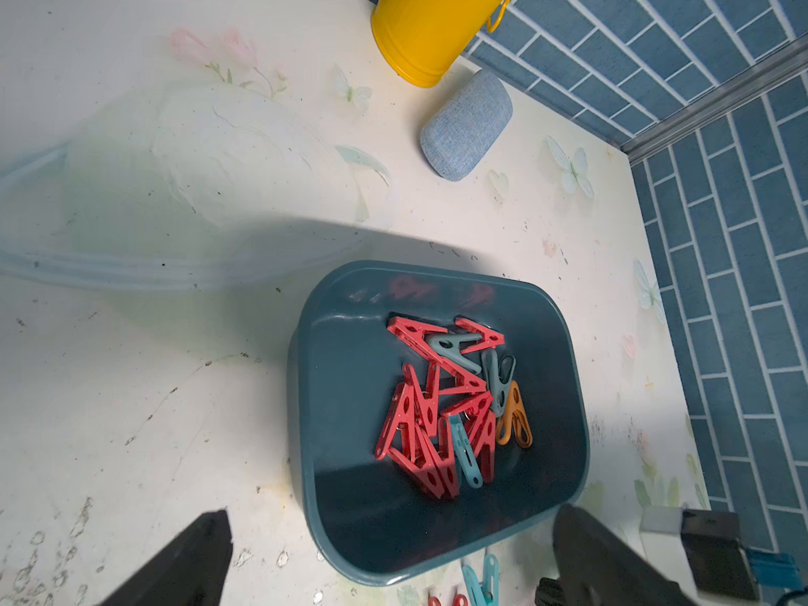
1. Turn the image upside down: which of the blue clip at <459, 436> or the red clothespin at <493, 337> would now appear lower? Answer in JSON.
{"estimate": "the red clothespin"}
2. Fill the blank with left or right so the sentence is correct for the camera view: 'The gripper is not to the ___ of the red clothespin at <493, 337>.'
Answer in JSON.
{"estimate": "right"}
